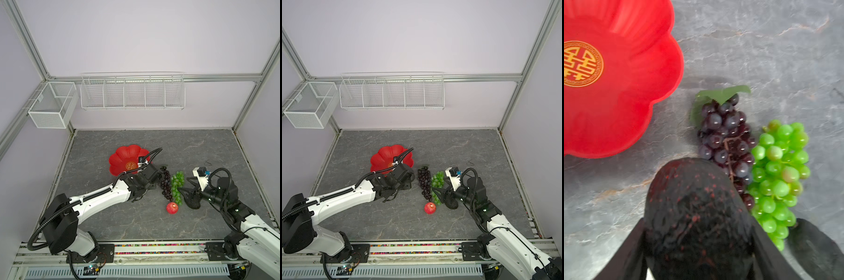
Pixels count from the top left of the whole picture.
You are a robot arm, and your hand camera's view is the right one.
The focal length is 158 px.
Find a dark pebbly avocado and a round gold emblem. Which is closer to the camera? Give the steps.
Dark pebbly avocado: at (692, 194), depth ~ 7.0 cm
Round gold emblem: at (574, 63), depth ~ 19.8 cm
Depths: 7.0 < 19.8
Closer to the camera: dark pebbly avocado
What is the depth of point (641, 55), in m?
0.213
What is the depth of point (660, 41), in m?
0.197
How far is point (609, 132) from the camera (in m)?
0.169
